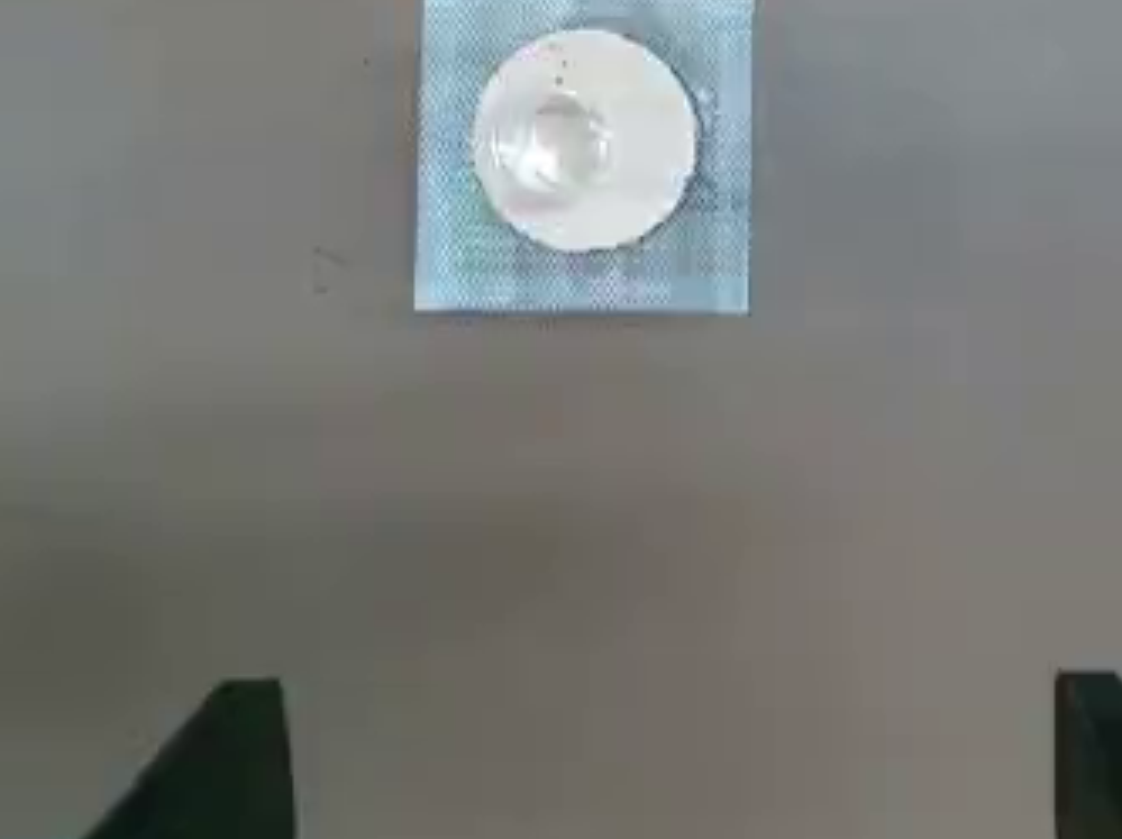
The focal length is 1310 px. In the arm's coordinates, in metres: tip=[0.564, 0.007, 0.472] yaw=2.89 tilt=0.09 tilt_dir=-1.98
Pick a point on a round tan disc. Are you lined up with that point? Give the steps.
Round tan disc: at (587, 143)
Where the gripper would land: (727, 317)
Offset right in the image ≈ -0.050 m
Offset up in the image ≈ 0.078 m
Image right, in the arm's axes = (cos(yaw), sin(yaw)) = (cos(2.89), sin(2.89)) = (-0.969, 0.249)
Image up, in the arm's axes = (-sin(yaw), cos(yaw)) = (-0.249, -0.969)
Move = offset right × image right + offset up × image up = -0.050 × (-0.969, 0.249) + 0.078 × (-0.249, -0.969) = (0.029, -0.088) m
New position = tip + move = (0.564, 0.007) + (0.029, -0.088) = (0.593, -0.081) m
Length of the move = √(0.029² + (-0.088)²) = 0.093 m
Lined up (within 0.02 m)? 0.093 ≥ 0.02, so no
